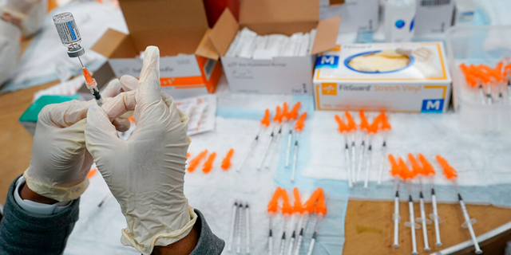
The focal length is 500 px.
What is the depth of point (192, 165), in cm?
77.2
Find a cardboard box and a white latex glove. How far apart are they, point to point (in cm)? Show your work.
Cardboard box: at (384, 85), depth: about 75.8 cm
White latex glove: at (68, 145), depth: about 56.8 cm
Offset across the image: about 41.9 cm
Depth offset = 75.8 - 56.8 = 19.0 cm
Distance = sqrt(offset across the image^2 + depth offset^2) = sqrt(41.9^2 + 19.0^2) = 46.0 cm
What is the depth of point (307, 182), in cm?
71.2
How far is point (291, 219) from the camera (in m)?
0.668
